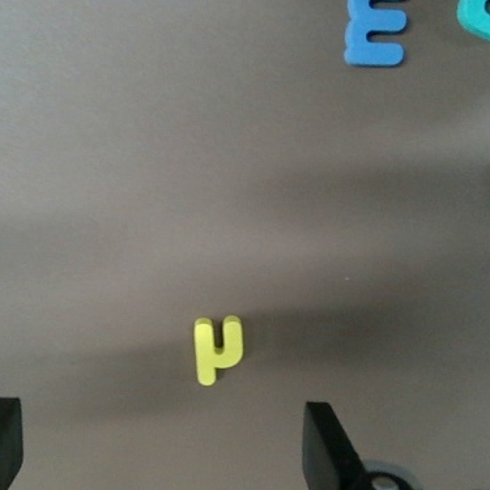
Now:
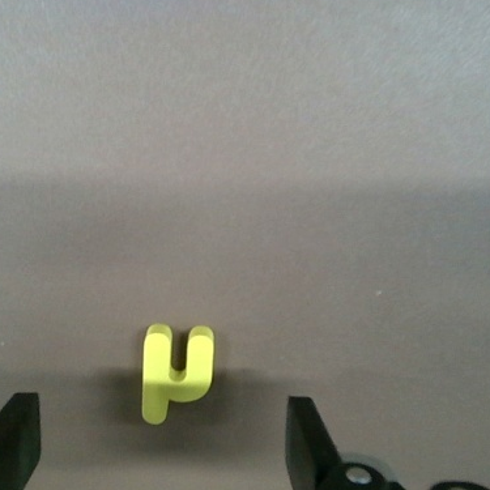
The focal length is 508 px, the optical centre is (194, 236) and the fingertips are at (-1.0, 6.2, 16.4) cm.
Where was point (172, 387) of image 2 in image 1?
[216, 359]
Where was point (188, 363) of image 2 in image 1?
[226, 341]
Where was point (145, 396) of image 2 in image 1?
[198, 366]
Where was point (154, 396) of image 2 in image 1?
[204, 366]
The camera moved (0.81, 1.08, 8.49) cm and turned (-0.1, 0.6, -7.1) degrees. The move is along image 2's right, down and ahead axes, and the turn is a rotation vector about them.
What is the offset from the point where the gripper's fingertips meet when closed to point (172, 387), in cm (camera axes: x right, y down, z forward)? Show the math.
Match in image 1: (216, 359)
Lens distortion: small
With the camera's turn undone = (216, 359) rotated by (0.1, -0.6, 7.1) degrees = (195, 359)
Shift in y = 359 - 387 = -28 px
Pixels from centre = 359 - 236 = 123 px
Depth = (focal length * move down - pixels from centre * move ahead) / shift = (508 * 1.08 - 123 * 8.49) / (-28) = (548.64 - 1044.27) / (-28) = -495.63 / (-28) = 17.7 cm
Right of the camera = (x - centre x) * depth / focal length = (172 - 194) * 17.7 / 508 = -0.8 cm
Down from the camera = (y - centre y) * depth / focal length = (387 - 236) * 17.7 / 508 = 5.3 cm
Offset = (right, down, depth) - fingertips = (-0.8, 5.3, 17.7) - (-1.0, 6.2, 16.4) = (0.2, -0.9, 1.3) cm
If I closed now, would that point be between the fingertips? maybe
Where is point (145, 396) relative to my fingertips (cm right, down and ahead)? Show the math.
Match in image 1: (198, 366)
Lens distortion: small
With the camera's turn undone = (198, 366) rotated by (0.1, -0.6, 7.1) degrees = (177, 364)
Shift in x = 177 - 145 = 32 px
Pixels from centre = 177 - 194 = -17 px
Depth = (focal length * move right - pixels from centre * move ahead) / shift = (508 * 0.81 - (-17) * 8.49) / 32 = (411.48 - (-144.33)) / 32 = 555.81 / 32 = 17.4 cm
Right of the camera = (x - centre x) * depth / focal length = (145 - 194) * 17.4 / 508 = -1.7 cm
Down from the camera = (y - centre y) * depth / focal length = (396 - 236) * 17.4 / 508 = 5.5 cm
Offset = (right, down, depth) - fingertips = (-1.7, 5.5, 17.4) - (-1.0, 6.2, 16.4) = (-0.7, -0.7, 1.0) cm
If I closed now, would that point be between the fingertips? maybe
